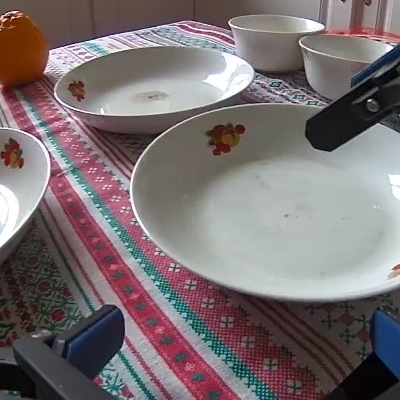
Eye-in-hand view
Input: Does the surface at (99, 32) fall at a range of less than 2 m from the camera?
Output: yep
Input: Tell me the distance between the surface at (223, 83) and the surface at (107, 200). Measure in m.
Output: 0.189 m
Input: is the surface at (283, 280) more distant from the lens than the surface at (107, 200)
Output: nope
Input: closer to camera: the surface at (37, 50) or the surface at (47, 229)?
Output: the surface at (47, 229)
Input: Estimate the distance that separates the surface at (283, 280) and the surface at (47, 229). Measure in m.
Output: 0.143 m
